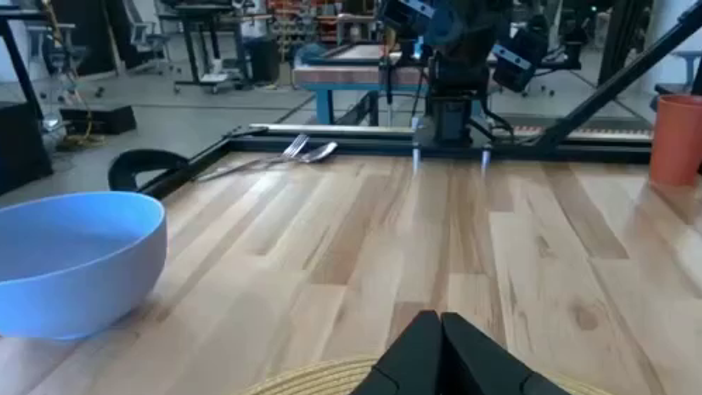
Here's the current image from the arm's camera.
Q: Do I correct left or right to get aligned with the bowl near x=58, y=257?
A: left
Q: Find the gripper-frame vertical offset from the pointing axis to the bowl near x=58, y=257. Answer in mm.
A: 77 down
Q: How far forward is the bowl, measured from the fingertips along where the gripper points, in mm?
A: 267
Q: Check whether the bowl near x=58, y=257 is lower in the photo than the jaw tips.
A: no
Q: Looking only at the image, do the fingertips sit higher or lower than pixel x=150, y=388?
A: higher
